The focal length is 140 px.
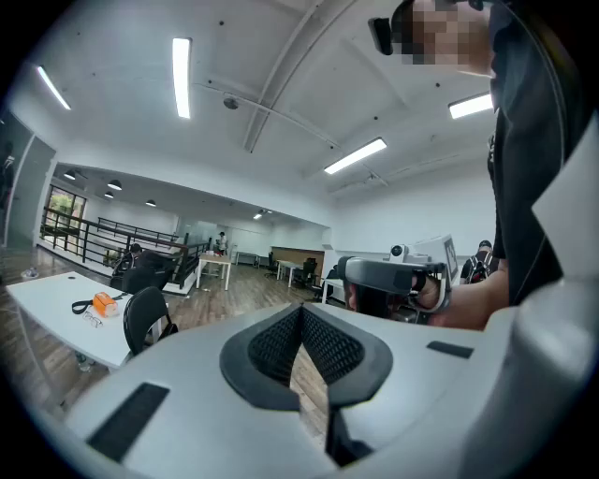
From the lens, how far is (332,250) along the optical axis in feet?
13.584

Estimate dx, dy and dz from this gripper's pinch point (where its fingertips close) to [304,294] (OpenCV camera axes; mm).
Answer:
(163, 1769, 4018)

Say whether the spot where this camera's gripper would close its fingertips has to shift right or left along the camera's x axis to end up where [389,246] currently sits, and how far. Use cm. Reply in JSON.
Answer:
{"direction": "right", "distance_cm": 189.4}

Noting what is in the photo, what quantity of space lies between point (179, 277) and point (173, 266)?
235.3 cm

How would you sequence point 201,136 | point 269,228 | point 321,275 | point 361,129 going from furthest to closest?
point 269,228
point 321,275
point 201,136
point 361,129

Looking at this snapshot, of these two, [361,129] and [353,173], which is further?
[353,173]

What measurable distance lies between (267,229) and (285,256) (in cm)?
156.6

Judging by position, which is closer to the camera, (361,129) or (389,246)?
(361,129)

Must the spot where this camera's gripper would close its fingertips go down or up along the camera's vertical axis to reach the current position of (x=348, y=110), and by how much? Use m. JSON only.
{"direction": "up", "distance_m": 2.003}

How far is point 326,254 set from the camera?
4.362m

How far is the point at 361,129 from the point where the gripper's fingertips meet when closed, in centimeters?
287.1

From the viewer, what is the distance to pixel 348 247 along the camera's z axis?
3602mm

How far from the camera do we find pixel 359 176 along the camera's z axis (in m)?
3.179

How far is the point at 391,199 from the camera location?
9.052ft

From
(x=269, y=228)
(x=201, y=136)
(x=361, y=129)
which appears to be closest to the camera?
(x=361, y=129)

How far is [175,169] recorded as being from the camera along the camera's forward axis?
2.242 metres

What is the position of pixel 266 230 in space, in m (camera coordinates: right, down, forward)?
(-1.555, -0.211, 6.574)

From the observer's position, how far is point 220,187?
2.728m

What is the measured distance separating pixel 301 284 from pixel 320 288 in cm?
191.8

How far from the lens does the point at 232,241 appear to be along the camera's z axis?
6069mm

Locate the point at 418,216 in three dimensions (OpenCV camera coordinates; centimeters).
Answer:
(229.4, -35.4, 221.5)

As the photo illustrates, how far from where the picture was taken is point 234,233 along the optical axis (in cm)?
611.9

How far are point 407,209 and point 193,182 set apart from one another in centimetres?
444.0

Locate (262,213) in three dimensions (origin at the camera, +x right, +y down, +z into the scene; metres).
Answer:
(-1.608, -0.940, 6.053)

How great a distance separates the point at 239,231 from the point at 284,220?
7.181 feet

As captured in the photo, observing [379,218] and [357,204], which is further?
[357,204]

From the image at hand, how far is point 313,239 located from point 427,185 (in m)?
3.754
